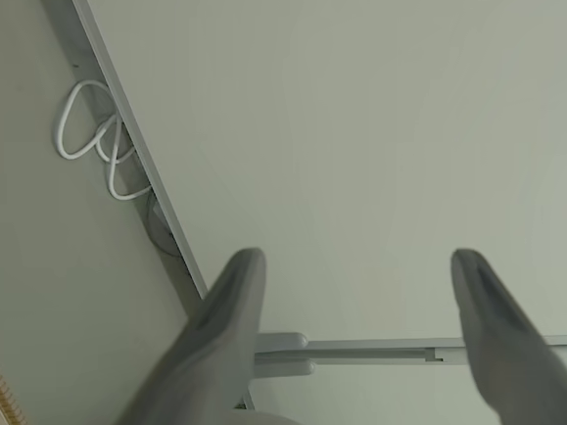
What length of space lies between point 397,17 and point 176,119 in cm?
36.0

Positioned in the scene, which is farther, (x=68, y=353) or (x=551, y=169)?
(x=68, y=353)

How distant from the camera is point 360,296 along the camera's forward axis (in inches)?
33.88

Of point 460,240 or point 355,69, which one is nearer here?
point 355,69

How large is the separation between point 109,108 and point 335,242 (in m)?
0.432

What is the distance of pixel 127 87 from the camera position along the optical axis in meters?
0.755

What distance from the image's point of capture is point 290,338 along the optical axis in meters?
0.960

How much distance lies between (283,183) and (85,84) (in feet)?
1.102

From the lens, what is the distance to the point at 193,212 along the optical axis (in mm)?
852

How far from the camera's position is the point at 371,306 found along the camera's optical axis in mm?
867

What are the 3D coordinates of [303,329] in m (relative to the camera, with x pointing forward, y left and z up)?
(0.941, -0.040, -0.230)

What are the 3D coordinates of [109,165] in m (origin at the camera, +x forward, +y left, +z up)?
(0.841, 0.276, 0.076)

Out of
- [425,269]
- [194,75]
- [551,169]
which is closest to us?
[551,169]

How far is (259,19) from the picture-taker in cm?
64.7

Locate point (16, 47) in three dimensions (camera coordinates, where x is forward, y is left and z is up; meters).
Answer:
(0.694, 0.342, 0.215)

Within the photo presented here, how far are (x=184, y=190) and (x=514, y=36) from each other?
0.554m

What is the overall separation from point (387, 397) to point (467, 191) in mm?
524

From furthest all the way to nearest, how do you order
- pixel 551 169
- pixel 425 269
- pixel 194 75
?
1. pixel 425 269
2. pixel 194 75
3. pixel 551 169

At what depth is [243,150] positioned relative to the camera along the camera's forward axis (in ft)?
2.497

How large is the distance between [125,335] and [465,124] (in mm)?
643

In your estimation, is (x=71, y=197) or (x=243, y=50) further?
(x=71, y=197)

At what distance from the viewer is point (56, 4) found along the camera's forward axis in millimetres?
762

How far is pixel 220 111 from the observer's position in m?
0.734
